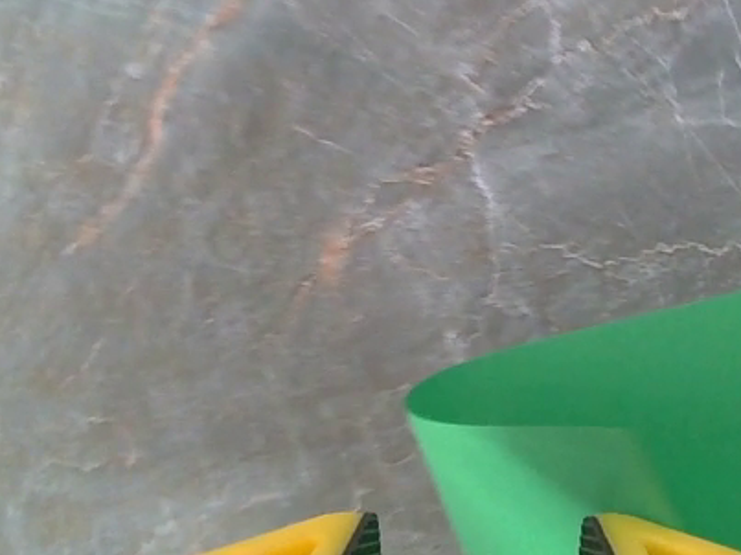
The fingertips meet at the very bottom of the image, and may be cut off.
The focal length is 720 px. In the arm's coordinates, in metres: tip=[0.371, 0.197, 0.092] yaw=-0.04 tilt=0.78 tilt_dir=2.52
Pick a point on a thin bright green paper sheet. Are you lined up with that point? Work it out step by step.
Thin bright green paper sheet: at (721, 418)
Going straight down, the gripper lands at: (698, 429)
Error right in the image: about 0.004 m
Error up in the image: about 0.003 m
Image right, in the arm's axes = (cos(yaw), sin(yaw)) = (cos(-0.04), sin(-0.04)) = (0.999, -0.040)
Image up, in the arm's axes = (-sin(yaw), cos(yaw)) = (0.040, 0.999)
Move = error right * image right + error up * image up = 0.004 * (0.999, -0.040) + 0.003 * (0.040, 0.999) = (0.004, 0.003) m
Goal = tip + move = (0.371, 0.197) + (0.004, 0.003) = (0.375, 0.200) m
Length of the move = sqrt(0.004^2 + 0.003^2) = 0.005 m
Lined up (within 0.02 m)? 0.005 < 0.02, so yes
